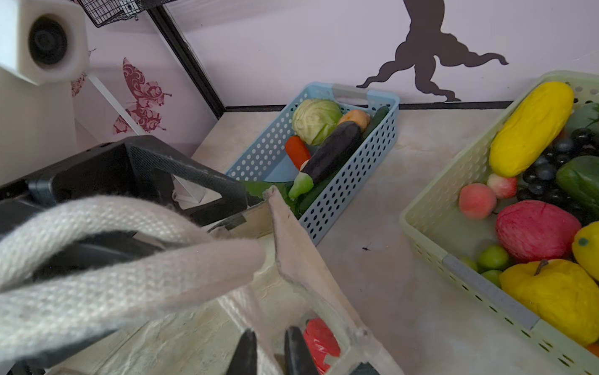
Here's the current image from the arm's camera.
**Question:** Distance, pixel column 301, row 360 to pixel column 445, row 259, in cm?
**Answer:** 27.8 centimetres

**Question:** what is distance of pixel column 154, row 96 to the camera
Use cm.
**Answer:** 71.5 centimetres

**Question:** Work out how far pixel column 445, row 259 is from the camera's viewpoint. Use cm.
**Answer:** 31.1 centimetres

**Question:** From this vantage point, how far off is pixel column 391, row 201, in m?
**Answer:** 0.468 metres

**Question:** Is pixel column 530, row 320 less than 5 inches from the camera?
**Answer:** No

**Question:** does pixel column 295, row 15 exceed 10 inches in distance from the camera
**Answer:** Yes

